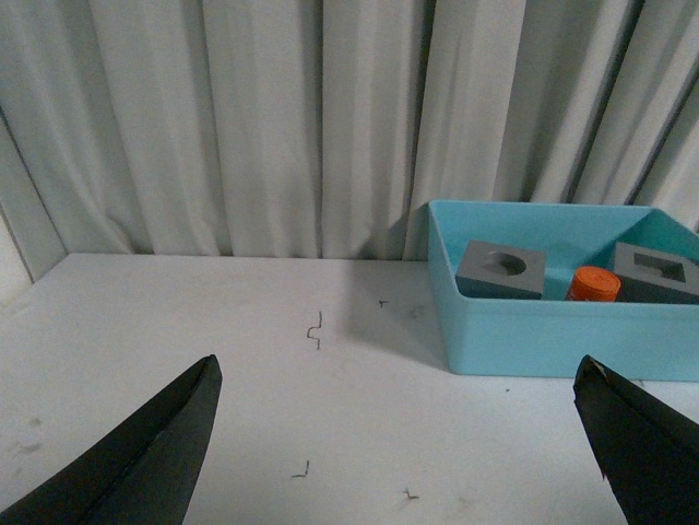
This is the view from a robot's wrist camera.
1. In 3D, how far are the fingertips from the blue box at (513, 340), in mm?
359mm from the fingertips.
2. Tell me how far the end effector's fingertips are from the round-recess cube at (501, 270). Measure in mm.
423mm in a straight line.
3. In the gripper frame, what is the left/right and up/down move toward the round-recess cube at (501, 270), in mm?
It's 164mm to the right and 178mm down in the gripper's frame.
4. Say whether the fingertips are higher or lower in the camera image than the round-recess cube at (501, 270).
The fingertips are lower in the camera image.
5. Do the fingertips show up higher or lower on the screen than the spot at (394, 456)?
In the camera image, the fingertips appear higher than the spot at (394, 456).
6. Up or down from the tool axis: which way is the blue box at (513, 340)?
In the gripper frame, the vertical direction toward the blue box at (513, 340) is down.
